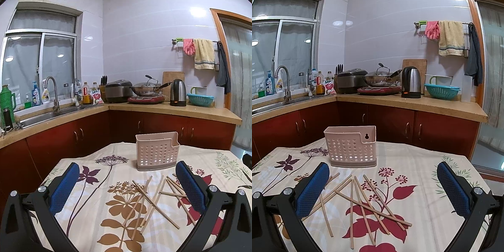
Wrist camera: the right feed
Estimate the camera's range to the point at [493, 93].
94.0 cm
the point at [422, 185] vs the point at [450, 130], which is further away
the point at [450, 130]
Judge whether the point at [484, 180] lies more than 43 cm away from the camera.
yep
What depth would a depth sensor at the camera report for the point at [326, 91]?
127.1 cm
